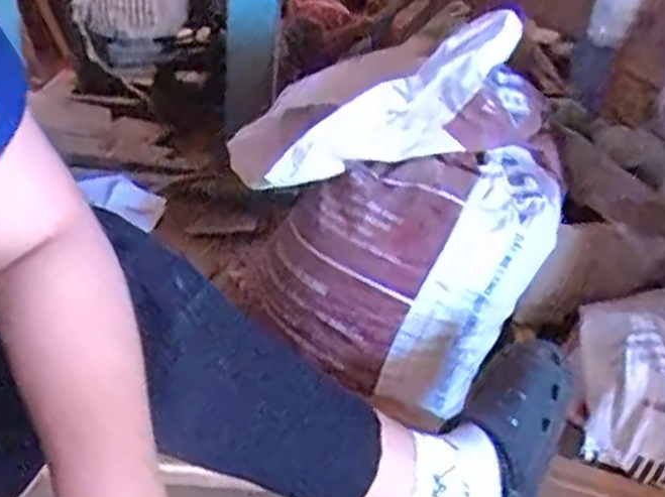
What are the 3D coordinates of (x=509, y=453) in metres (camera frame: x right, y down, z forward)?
(0.170, 0.198, 0.736)

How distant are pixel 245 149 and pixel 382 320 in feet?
0.904

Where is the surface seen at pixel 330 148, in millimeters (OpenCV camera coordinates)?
(-2, -120, 918)

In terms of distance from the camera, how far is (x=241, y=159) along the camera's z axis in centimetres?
94.2

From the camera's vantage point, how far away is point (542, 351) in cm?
80.5

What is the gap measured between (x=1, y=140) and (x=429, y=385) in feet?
2.129

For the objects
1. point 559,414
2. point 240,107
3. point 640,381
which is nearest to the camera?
point 559,414

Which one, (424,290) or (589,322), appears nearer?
(424,290)

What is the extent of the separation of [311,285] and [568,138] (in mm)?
479

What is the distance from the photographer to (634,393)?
0.861 metres

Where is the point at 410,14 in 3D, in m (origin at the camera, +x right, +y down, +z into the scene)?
(0.208, -0.628, 2.053)

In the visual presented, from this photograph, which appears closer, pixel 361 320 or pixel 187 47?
pixel 361 320

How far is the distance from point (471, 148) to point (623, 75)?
244 mm

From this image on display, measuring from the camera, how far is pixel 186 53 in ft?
4.976

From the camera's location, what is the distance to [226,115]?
1510 millimetres

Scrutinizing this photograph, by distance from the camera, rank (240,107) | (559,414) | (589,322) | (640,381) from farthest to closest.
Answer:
1. (240,107)
2. (589,322)
3. (640,381)
4. (559,414)

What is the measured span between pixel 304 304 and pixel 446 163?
238 mm

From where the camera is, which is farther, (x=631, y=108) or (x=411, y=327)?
(x=631, y=108)

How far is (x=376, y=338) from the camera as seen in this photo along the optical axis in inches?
34.64

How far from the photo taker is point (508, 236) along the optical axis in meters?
0.887

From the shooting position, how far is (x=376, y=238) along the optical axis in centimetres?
87.8

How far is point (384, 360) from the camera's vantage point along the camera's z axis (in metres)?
0.880

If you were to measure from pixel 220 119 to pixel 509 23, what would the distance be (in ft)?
2.593
